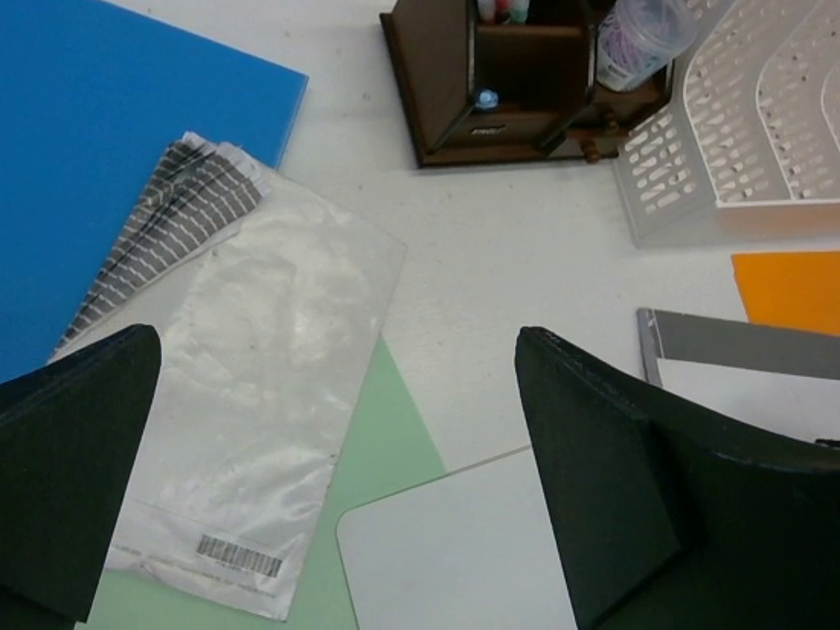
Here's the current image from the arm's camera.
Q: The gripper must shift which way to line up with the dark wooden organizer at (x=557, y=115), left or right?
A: Right.
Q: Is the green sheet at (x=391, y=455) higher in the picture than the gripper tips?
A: No.
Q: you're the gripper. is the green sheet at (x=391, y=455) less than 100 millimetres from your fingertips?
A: No.
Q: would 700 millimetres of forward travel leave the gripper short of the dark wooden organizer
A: No.
